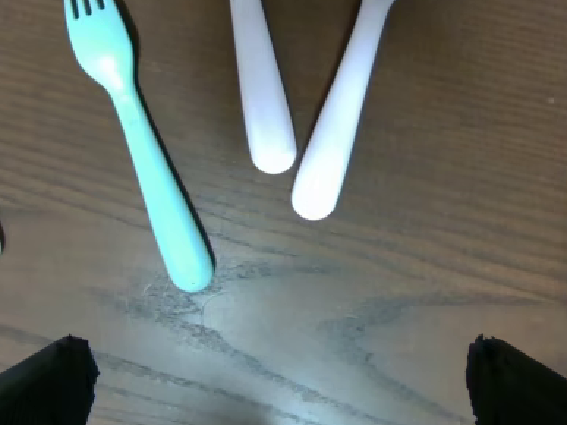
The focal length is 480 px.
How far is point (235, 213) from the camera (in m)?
0.236
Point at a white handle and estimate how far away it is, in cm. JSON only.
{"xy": [323, 170], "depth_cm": 22.7}
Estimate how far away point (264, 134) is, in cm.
22.1
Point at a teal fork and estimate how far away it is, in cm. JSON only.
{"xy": [101, 43], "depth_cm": 21.2}
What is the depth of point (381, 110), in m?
0.229
